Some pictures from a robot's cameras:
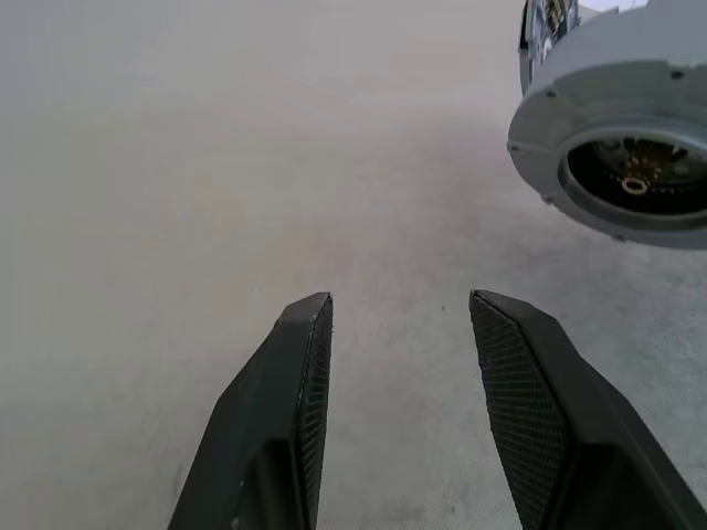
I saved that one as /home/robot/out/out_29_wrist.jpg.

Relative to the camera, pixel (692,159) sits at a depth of 12.8 centimeters.
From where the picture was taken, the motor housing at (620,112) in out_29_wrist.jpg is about 11.8 centimeters away.
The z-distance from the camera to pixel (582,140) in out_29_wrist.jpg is 12.8 centimeters.
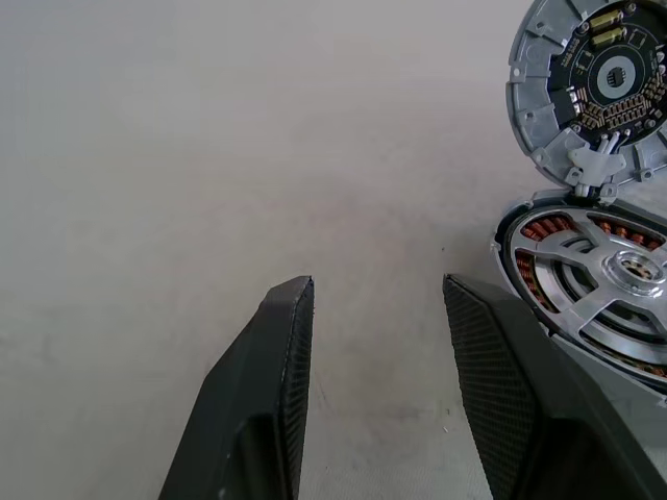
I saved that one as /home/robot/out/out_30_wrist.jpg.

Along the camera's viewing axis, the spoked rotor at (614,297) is 15.0 centimeters out.
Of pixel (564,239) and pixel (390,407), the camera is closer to pixel (390,407).
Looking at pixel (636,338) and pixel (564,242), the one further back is pixel (564,242).
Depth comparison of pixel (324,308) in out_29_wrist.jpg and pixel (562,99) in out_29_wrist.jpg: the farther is pixel (562,99) in out_29_wrist.jpg.
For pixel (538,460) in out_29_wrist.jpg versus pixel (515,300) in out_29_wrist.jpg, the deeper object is pixel (515,300) in out_29_wrist.jpg.
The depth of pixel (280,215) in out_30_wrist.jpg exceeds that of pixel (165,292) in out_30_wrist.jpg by 4.2 centimeters.
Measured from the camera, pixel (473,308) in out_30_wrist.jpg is 8.2 centimeters away.
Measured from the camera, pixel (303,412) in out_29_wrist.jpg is 6.4 centimeters away.
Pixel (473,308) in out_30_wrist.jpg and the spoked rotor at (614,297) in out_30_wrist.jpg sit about 10.3 centimeters from each other.
